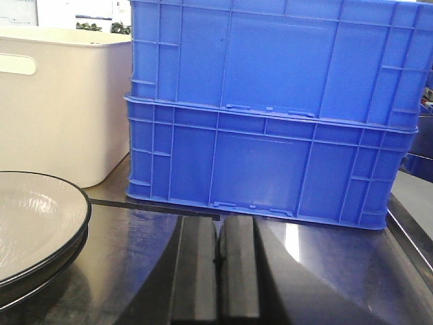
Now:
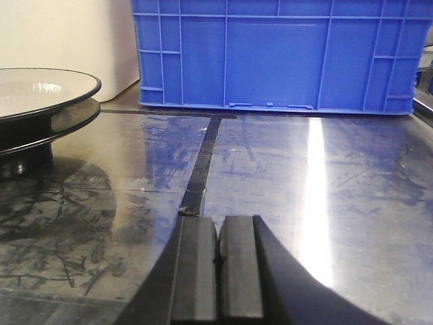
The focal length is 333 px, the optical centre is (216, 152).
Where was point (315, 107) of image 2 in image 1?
[295, 214]
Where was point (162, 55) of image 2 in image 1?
[153, 155]
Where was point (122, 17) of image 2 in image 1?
[119, 105]
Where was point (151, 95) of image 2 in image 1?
[139, 189]
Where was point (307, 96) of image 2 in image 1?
[288, 203]
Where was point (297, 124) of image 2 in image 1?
[276, 236]
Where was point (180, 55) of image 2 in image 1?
[170, 157]
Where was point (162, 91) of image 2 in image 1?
[150, 186]
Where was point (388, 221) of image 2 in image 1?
out of view
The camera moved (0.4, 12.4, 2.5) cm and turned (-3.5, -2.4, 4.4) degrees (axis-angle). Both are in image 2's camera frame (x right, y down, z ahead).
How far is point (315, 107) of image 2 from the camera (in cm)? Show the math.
Match in image 1: (295, 214)
Lens distortion: small
With the camera's turn undone = (295, 214) rotated by (3.5, 2.4, -4.4) degrees = (313, 187)
Disparity in y = 187 - 107 = 80 px
Pixels from centre = 187 - 152 = 35 px
Depth = (focal length * move down - pixels from centre * move ahead) / disparity = (333 * 12.4 - 35 * 2.5) / 80 = (4129.2 - 87.5) / 80 = 4041.7 / 80 = 50.5 cm
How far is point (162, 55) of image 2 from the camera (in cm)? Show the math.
Match in image 1: (153, 155)
Lens distortion: small
With the camera's turn undone = (153, 155) rotated by (3.5, 2.4, -4.4) degrees = (167, 139)
Disparity in y = 139 - 55 = 84 px
Pixels from centre = 139 - 152 = -13 px
Depth = (focal length * move down - pixels from centre * move ahead) / disparity = (333 * 12.4 - (-13) * 2.5) / 84 = (4129.2 - (-32.5)) / 84 = 4161.7 / 84 = 49.5 cm
